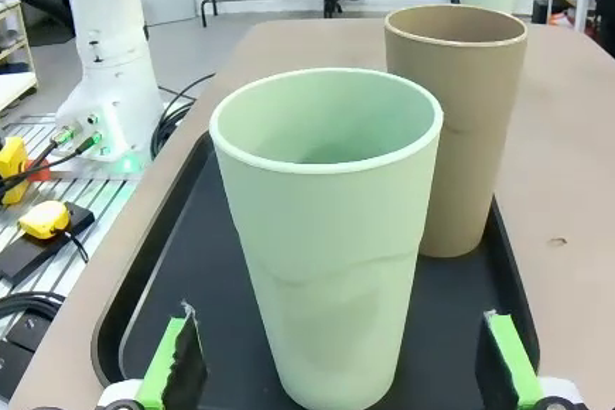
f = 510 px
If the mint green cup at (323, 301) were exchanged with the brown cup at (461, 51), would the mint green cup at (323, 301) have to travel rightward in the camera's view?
Yes.

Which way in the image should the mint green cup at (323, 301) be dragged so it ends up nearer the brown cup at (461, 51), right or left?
Right.

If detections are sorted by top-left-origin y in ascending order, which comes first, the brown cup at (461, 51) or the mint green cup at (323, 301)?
The brown cup.

